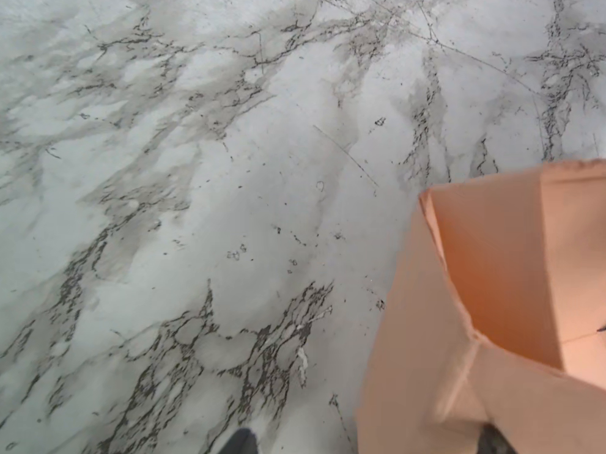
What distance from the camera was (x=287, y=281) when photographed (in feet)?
0.666

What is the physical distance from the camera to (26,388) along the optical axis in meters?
0.173

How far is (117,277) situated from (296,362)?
86mm

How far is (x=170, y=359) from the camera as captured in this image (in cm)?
18.2

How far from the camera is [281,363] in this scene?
186 mm

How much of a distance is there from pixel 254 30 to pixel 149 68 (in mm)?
72

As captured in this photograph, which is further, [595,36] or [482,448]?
[595,36]

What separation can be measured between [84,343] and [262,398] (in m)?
0.075

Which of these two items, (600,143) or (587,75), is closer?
(600,143)

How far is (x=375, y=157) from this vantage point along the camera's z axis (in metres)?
0.243

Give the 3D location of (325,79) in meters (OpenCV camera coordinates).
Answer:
(0.016, -0.090, 0.266)

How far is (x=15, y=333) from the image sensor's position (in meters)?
0.181

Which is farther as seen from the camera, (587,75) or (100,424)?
(587,75)

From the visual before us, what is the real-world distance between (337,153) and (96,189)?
12.4 centimetres

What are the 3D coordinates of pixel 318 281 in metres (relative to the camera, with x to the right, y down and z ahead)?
(0.009, 0.026, 0.205)

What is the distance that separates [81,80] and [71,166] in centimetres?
5.3

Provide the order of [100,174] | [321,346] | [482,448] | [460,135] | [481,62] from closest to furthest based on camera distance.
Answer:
1. [482,448]
2. [321,346]
3. [100,174]
4. [460,135]
5. [481,62]

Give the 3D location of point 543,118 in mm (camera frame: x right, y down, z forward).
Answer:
(181, -76, 282)

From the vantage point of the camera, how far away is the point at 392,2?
31.3 centimetres

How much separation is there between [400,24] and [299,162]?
0.496ft

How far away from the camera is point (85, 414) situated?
0.559ft

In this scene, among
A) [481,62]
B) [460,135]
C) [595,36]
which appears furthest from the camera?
[595,36]

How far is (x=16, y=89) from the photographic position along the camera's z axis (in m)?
0.232
